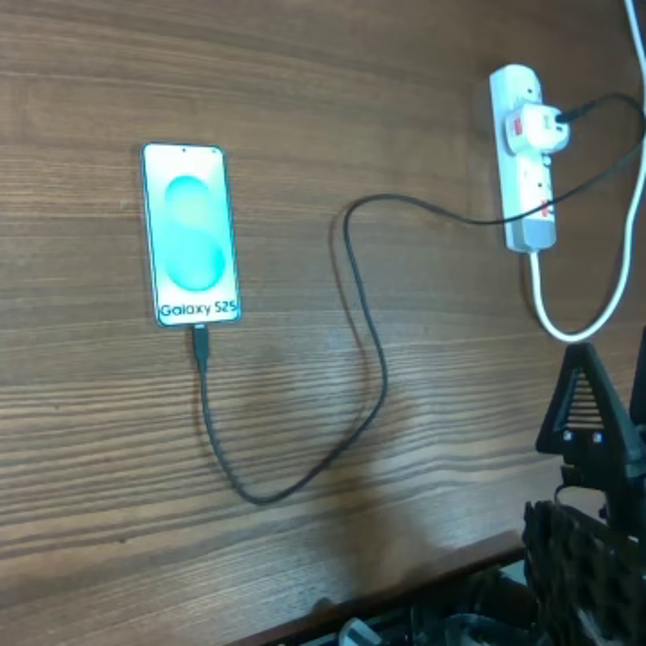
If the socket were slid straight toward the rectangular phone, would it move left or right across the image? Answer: left
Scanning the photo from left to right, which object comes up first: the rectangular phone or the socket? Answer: the rectangular phone
